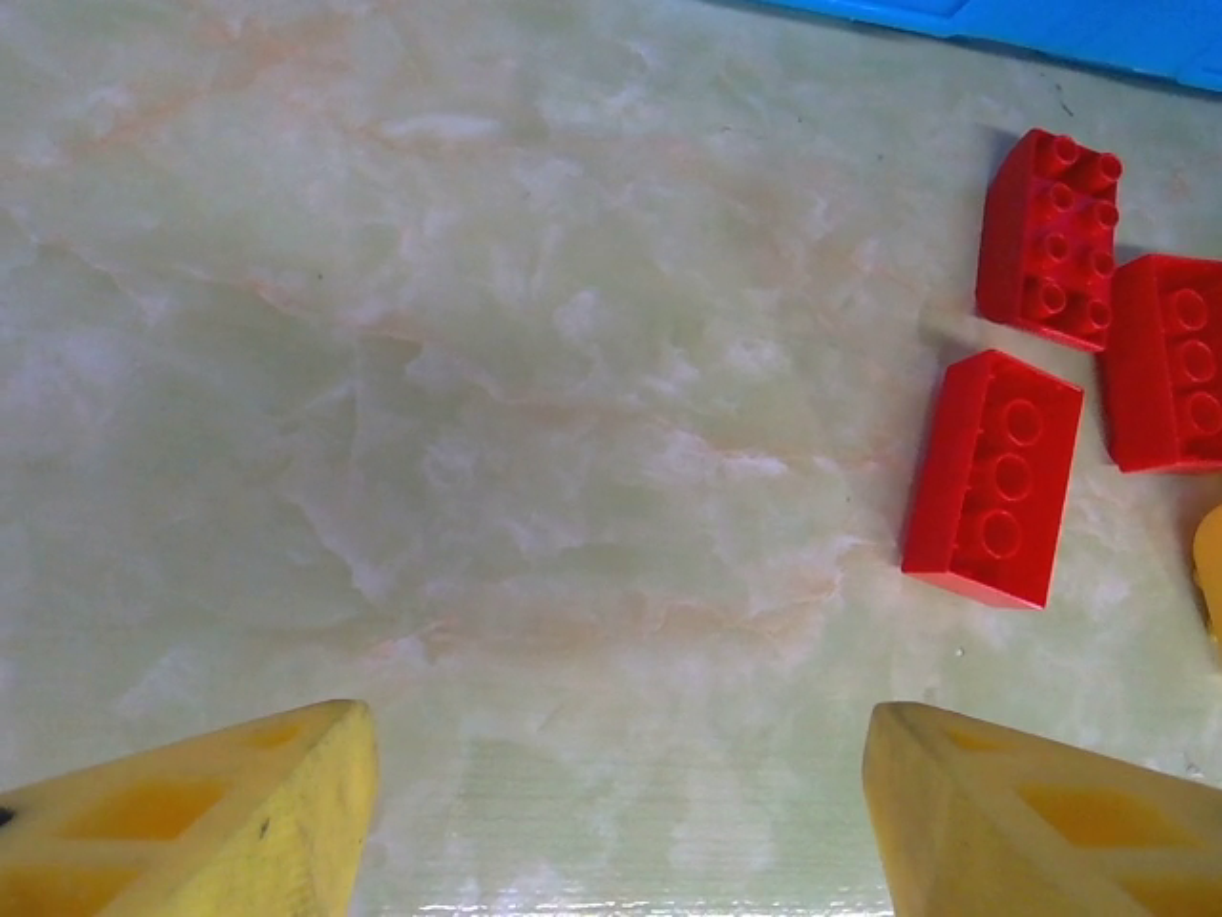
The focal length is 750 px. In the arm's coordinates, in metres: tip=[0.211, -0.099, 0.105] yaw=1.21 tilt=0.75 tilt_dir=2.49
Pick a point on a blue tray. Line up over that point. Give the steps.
Blue tray: at (1169, 39)
Going straight down, the gripper lands at: (523, 652)
Gap right in the picture: about 0.185 m
Gap up in the picture: about 0.183 m
Picture right, in the arm's axes = (cos(yaw), sin(yaw)) = (cos(1.21), sin(1.21)) = (0.353, 0.936)
Picture up, in the arm's axes = (-sin(yaw), cos(yaw)) = (-0.936, 0.353)
Move = gap right * picture right + gap up * picture up = 0.185 * (0.353, 0.936) + 0.183 * (-0.936, 0.353) = (-0.106, 0.238) m
New position = tip + move = (0.211, -0.099) + (-0.106, 0.238) = (0.105, 0.139) m
Distance to move = sqrt((-0.106)^2 + 0.238^2) = 0.261 m
Lined up before moving (within 0.02 m)? 0.261 >= 0.02, so no
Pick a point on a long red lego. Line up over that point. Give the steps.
Long red lego: at (1159, 377)
Going straight down, the gripper lands at: (523, 652)
Gap right in the picture: about 0.178 m
Gap up in the picture: about 0.079 m
Picture right, in the arm's axes = (cos(yaw), sin(yaw)) = (cos(1.21), sin(1.21)) = (0.353, 0.936)
Picture up, in the arm's axes = (-sin(yaw), cos(yaw)) = (-0.936, 0.353)
Move = gap right * picture right + gap up * picture up = 0.178 * (0.353, 0.936) + 0.079 * (-0.936, 0.353) = (-0.011, 0.194) m
New position = tip + move = (0.211, -0.099) + (-0.011, 0.194) = (0.200, 0.095) m
Distance to move = sqrt((-0.011)^2 + 0.194^2) = 0.194 m
Lined up before moving (within 0.02 m)? 0.194 >= 0.02, so no
